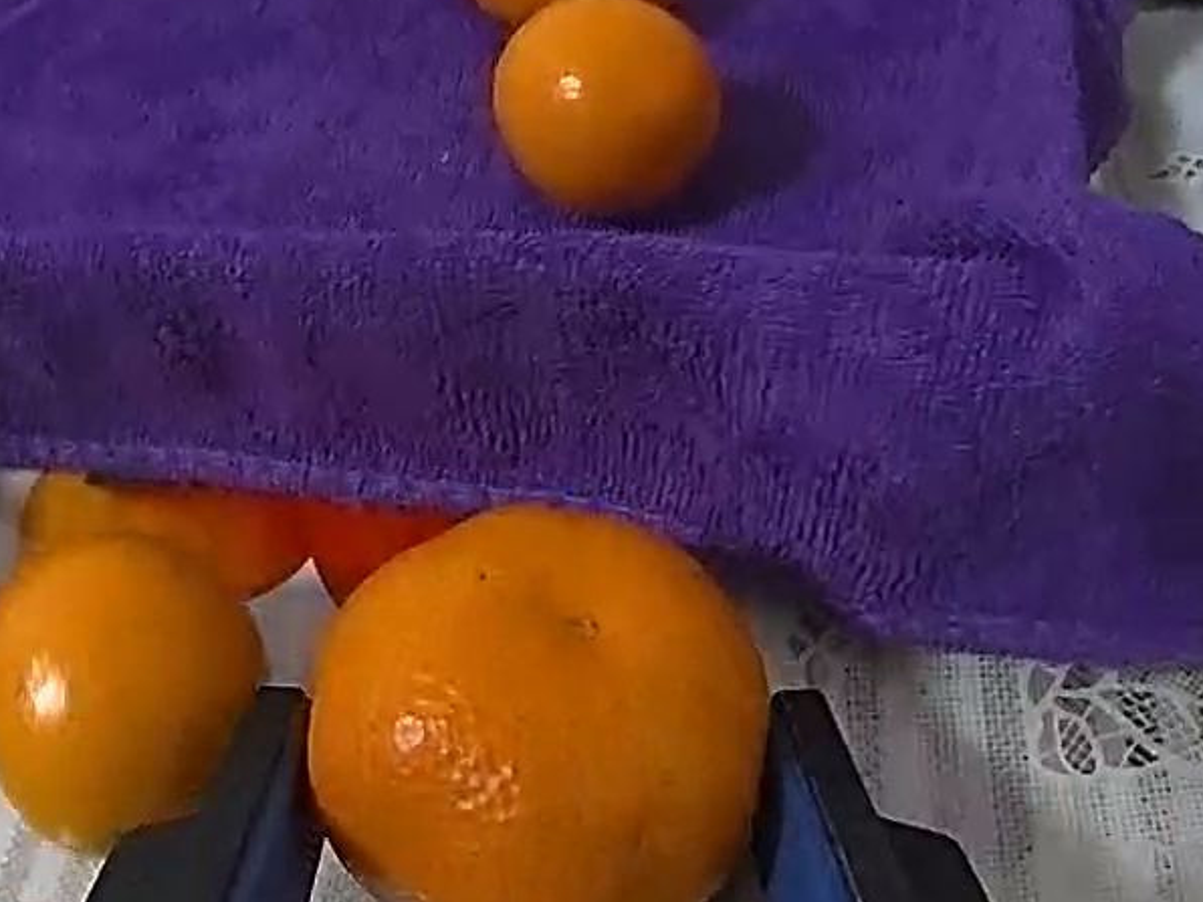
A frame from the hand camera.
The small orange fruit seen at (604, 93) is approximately 3.2cm in width.
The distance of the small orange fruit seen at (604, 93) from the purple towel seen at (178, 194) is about 7.8cm.
